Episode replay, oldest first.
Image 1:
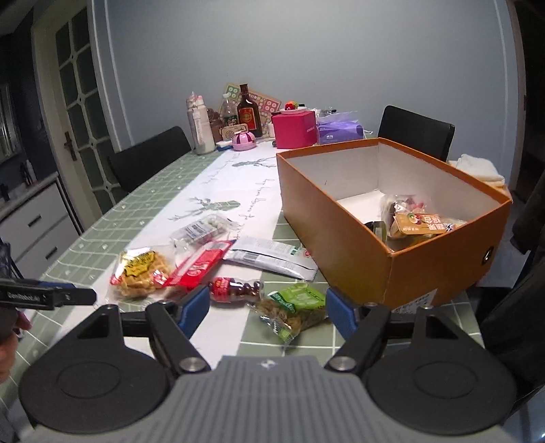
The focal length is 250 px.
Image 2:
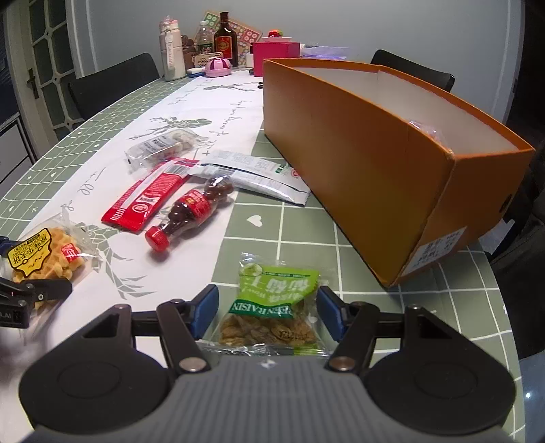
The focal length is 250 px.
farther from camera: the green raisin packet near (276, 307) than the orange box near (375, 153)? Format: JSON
{"result": false}

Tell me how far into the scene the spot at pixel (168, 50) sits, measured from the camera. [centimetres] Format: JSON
{"result_cm": 68}

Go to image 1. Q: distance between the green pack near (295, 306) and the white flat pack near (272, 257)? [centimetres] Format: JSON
{"result_cm": 11}

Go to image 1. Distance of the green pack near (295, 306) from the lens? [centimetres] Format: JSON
{"result_cm": 25}

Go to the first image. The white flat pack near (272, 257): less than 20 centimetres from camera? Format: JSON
{"result": false}

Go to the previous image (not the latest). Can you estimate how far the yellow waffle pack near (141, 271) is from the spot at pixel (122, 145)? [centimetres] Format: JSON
{"result_cm": 131}

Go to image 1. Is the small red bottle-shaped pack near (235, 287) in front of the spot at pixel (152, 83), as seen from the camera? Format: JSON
{"result": true}

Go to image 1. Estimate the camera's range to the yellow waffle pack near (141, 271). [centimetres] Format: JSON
{"result_cm": 34}

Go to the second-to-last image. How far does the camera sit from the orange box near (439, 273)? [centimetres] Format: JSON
{"result_cm": 20}

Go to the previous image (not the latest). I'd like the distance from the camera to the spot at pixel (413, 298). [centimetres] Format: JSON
{"result_cm": 20}

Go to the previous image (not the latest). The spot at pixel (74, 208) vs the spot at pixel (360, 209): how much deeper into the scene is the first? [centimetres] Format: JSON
{"result_cm": 121}

